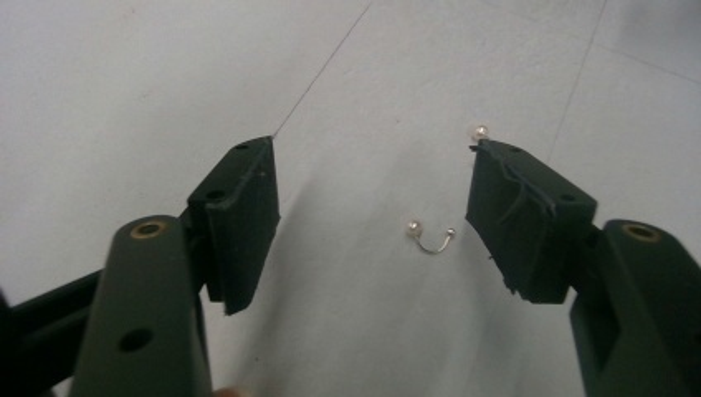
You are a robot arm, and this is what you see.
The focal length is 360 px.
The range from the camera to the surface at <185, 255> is 6.7 centimetres.
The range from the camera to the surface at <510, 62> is 14.6 centimetres.
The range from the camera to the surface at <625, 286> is 6.1 centimetres.
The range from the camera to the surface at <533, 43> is 15.0 centimetres.
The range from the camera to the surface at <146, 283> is 6.1 centimetres.
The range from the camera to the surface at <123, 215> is 11.8 centimetres.
